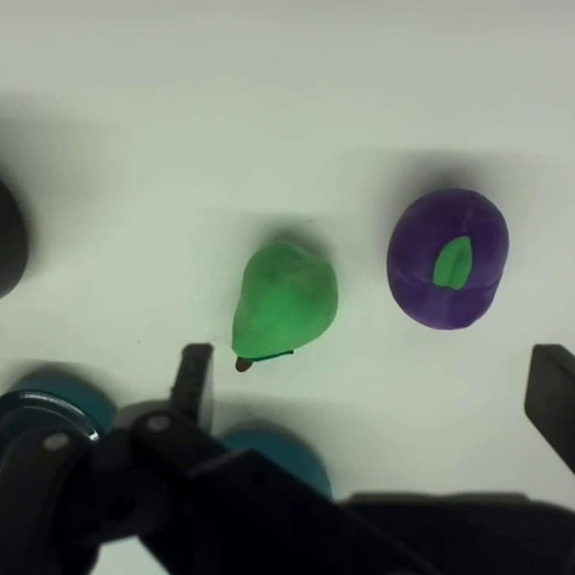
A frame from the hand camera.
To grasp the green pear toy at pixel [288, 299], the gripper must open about 0.059 metres.
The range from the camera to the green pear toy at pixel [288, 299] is 0.338 metres.
